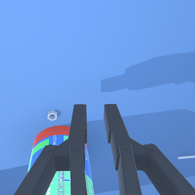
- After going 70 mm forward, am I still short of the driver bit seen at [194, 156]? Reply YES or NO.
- NO
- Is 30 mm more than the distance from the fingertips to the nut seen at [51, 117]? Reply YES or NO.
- NO
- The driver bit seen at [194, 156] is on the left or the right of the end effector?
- right
